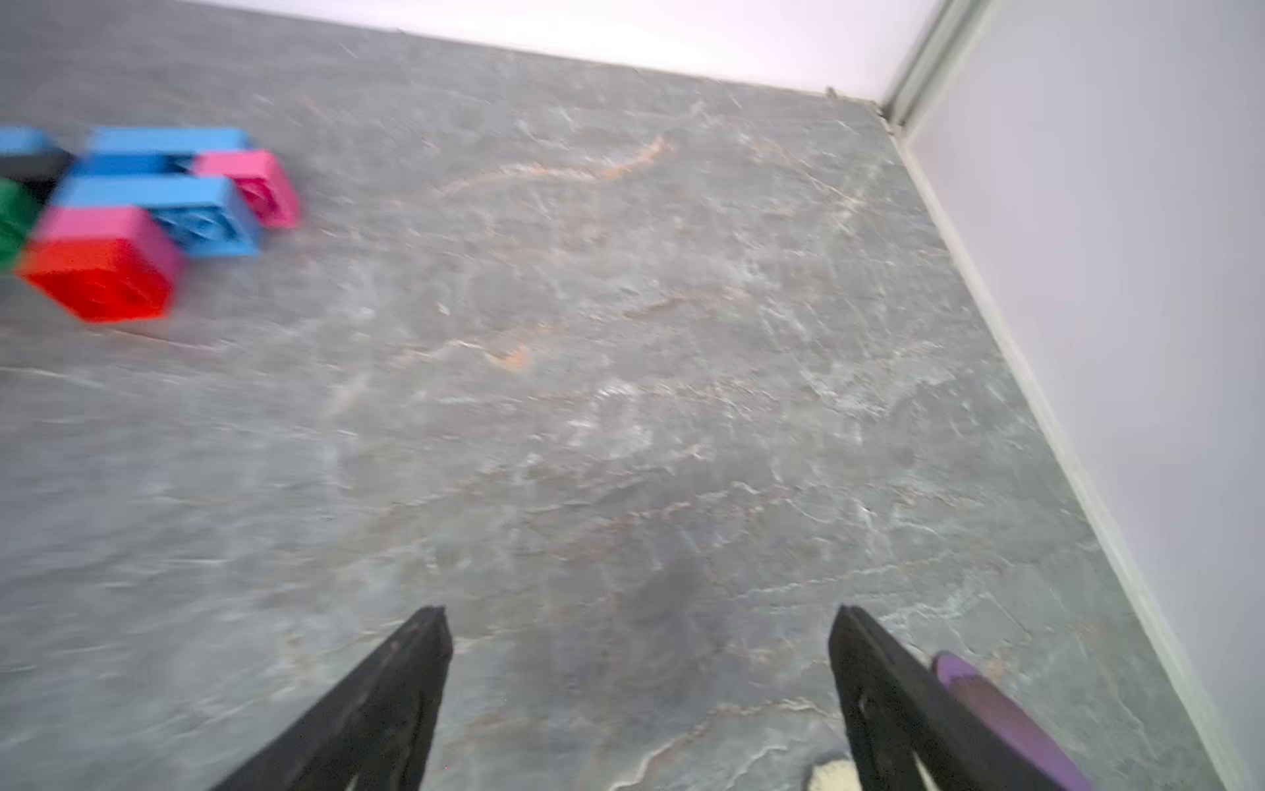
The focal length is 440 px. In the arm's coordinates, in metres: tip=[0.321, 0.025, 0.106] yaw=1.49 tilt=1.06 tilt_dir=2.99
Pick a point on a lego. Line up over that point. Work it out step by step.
Lego: pixel (138, 213)
Spot straight below the gripper: (607, 667)
Gap right in the picture ≈ -0.231 m
Gap up in the picture ≈ 0.164 m
Picture right, in the arm's axes = (cos(yaw), sin(yaw)) = (cos(1.49), sin(1.49)) = (0.081, 0.997)
Picture up, in the arm's axes = (-sin(yaw), cos(yaw)) = (-0.997, 0.081)
Move = gap right × picture right + gap up × picture up = -0.231 × (0.081, 0.997) + 0.164 × (-0.997, 0.081) = (-0.182, -0.217) m
Target = tip + move = (0.321, 0.025) + (-0.182, -0.217) = (0.139, -0.192) m
Distance to move = √((-0.182)² + (-0.217)²) = 0.283 m
Lined up to begin with (within 0.02 m)? 0.283 ≥ 0.02, so no
